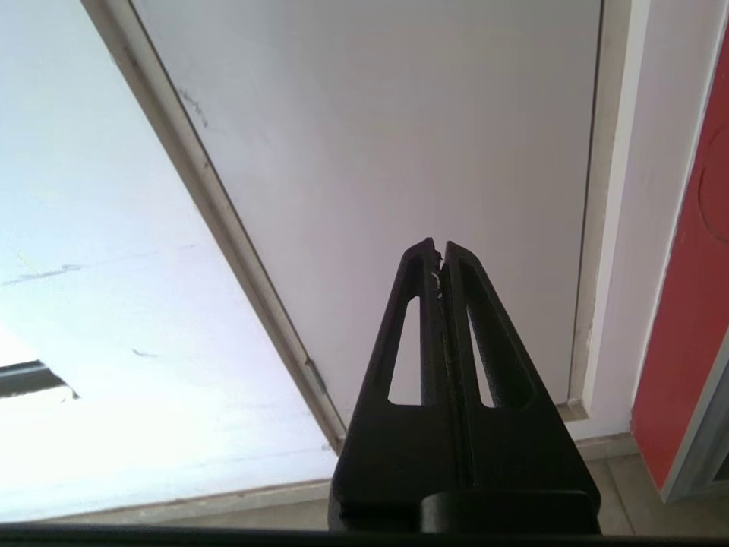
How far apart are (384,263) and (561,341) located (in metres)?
0.416

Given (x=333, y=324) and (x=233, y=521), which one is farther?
(x=233, y=521)

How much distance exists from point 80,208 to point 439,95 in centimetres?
49.6

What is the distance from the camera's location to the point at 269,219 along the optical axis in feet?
2.416

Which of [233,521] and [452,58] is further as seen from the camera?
[233,521]

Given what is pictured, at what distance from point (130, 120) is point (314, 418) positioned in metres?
0.677

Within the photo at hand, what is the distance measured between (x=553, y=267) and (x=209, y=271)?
0.554m

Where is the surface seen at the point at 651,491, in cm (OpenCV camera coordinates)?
(66.0, 50.2, 108.2)

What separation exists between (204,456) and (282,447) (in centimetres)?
18.1

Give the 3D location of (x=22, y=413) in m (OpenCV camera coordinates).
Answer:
(-0.676, 0.278, 1.012)

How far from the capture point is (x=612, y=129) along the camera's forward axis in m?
0.644

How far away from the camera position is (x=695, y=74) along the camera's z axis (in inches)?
22.14

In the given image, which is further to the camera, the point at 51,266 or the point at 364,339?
the point at 364,339

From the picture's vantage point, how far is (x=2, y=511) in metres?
1.289

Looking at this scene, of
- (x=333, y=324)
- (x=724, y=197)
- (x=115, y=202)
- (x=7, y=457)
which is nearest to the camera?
(x=724, y=197)

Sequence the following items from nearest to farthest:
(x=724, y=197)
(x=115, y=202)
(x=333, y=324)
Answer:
(x=724, y=197)
(x=115, y=202)
(x=333, y=324)

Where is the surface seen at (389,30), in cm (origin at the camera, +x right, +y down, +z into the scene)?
(3.0, -27.8, 56.3)

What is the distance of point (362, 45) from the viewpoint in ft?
1.879

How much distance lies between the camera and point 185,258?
2.442 feet

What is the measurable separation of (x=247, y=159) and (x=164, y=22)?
179 millimetres

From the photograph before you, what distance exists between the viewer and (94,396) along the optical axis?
97.4 centimetres

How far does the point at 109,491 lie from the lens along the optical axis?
4.100 ft

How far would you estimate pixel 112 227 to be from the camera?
0.704 meters
